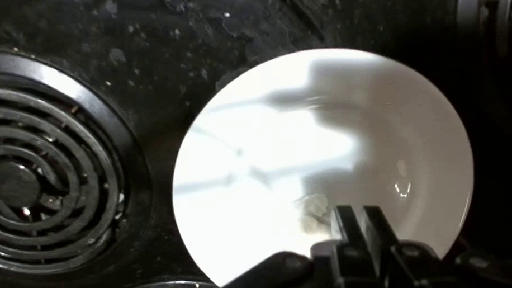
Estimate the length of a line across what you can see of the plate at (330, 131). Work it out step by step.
Physical span ≈ 21.2 cm
Edges: (173, 180), (468, 140)
Span in pixels = √((468 - 173)² + (180 - 140)²) = 298 px
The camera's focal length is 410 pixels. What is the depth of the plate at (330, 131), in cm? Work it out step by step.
Distance = focal length × physical span / span in pixels = 410 × 21.2 / 298 = 29.2 cm
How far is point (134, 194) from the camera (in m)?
0.312
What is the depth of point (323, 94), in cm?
28.0
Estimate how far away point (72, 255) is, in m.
0.331
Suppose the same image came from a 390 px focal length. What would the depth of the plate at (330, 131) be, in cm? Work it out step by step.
Distance = focal length × physical span / span in pixels = 390 × 21.2 / 298 = 27.7 cm
